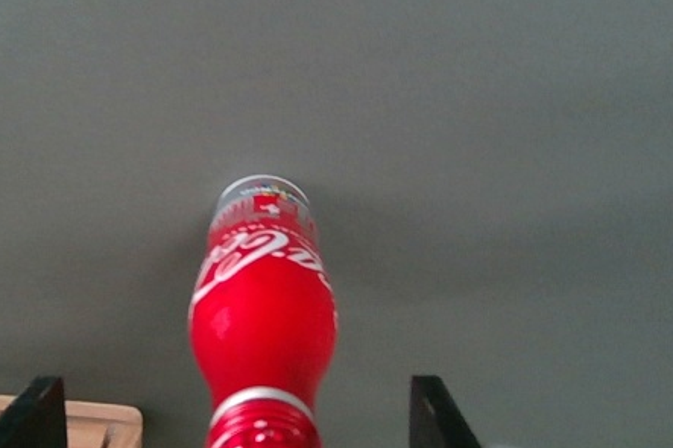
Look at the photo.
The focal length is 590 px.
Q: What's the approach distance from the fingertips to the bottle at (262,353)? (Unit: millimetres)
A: 6 mm
